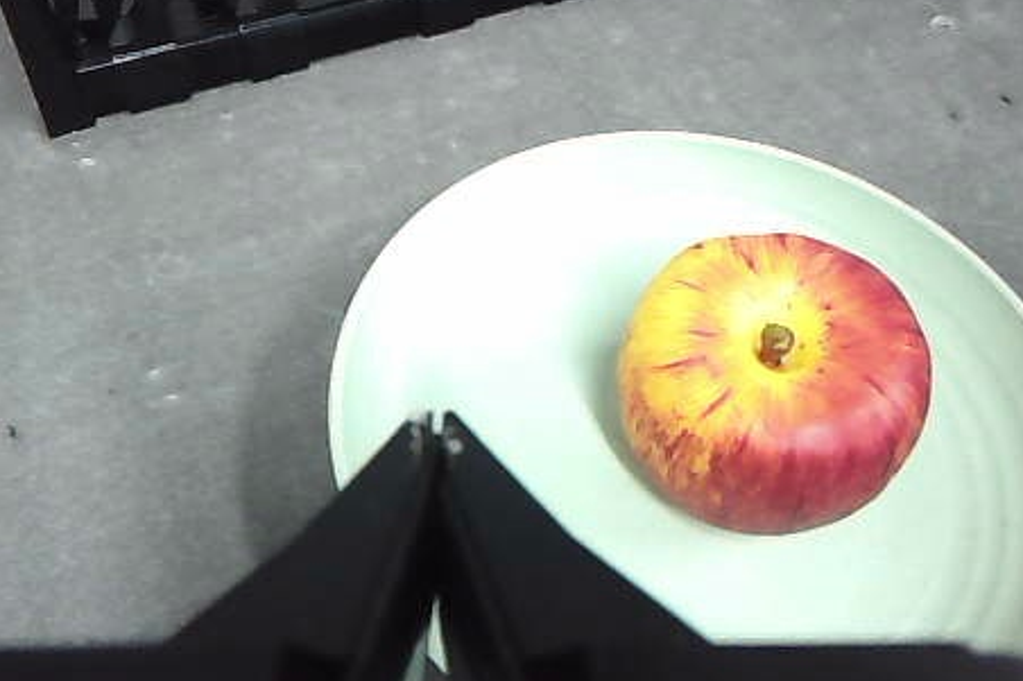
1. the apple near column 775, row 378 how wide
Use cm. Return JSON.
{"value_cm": 7.3}
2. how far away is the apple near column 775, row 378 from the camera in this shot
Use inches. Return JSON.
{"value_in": 9.6}
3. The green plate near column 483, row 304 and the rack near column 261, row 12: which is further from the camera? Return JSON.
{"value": "rack"}
